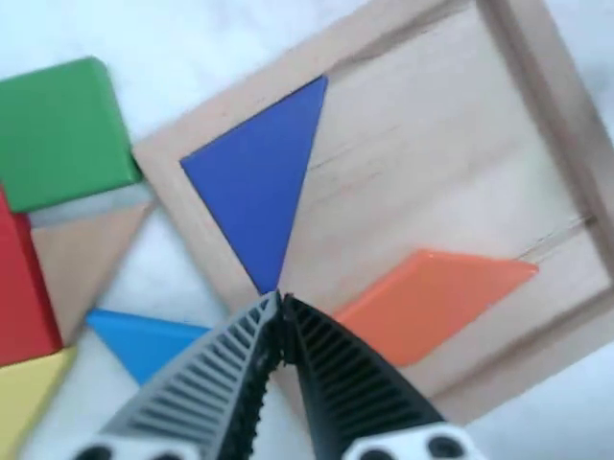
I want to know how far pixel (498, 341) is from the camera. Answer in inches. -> Pixel (498, 341) has a depth from the camera of 5.3 in.
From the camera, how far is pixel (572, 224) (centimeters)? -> The range from the camera to pixel (572, 224) is 13.1 cm.
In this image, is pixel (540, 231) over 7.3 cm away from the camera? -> yes
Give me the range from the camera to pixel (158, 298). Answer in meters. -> Relative to the camera, pixel (158, 298) sits at a depth of 0.134 m.
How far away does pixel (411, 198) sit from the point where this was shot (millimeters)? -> In this image, the depth of pixel (411, 198) is roughly 130 mm.
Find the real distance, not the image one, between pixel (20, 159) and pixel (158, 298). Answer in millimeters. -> Pixel (20, 159) and pixel (158, 298) sit about 54 mm from each other.
